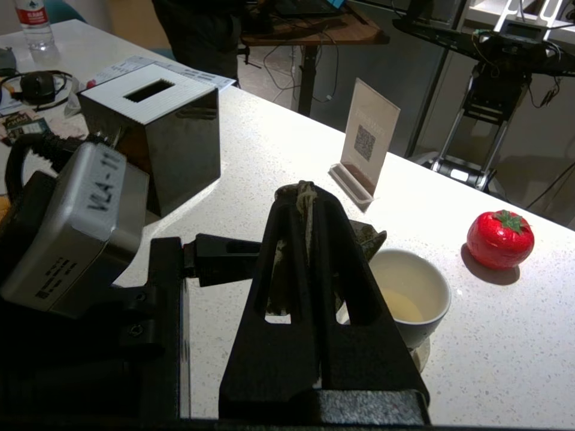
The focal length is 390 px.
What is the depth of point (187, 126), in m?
0.526
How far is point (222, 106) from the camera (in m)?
0.826
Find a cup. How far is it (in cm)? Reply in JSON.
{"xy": [431, 284], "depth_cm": 38.8}
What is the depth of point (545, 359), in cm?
42.8
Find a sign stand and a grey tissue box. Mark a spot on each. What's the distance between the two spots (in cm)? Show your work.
Sign stand: pixel (368, 137), depth: about 58.5 cm
Grey tissue box: pixel (153, 131), depth: about 47.8 cm
Gap in the image plane: about 29.5 cm
Depth gap = 58.5 - 47.8 = 10.7 cm
Straight-line distance = sqrt(gap in the image plane^2 + depth gap^2) = sqrt(29.5^2 + 10.7^2) = 31.4 cm
